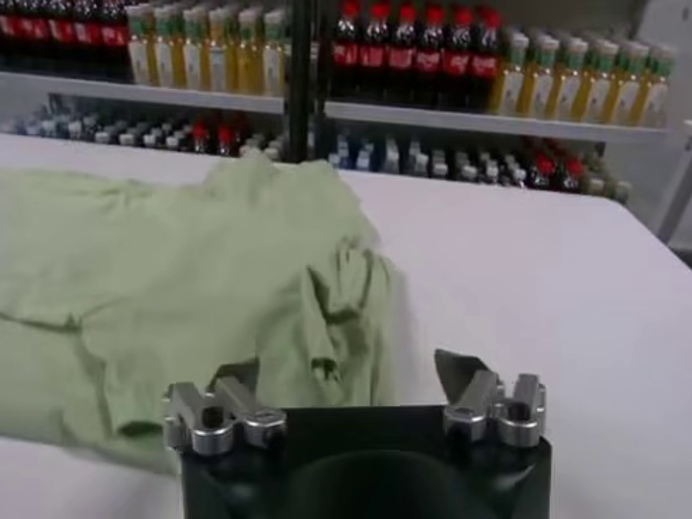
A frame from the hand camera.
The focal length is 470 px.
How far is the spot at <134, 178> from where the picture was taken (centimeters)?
Its depth is about 52.0 centimeters.
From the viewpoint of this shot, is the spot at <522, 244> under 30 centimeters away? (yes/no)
No.
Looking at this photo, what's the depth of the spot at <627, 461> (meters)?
The camera is 0.249 meters from the spot at <627, 461>.
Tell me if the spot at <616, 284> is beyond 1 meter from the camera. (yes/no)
No.
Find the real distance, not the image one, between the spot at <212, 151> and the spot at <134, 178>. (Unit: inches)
Somewhere around 35.2 inches.
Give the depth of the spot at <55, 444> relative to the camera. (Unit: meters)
Its depth is about 0.229 meters.
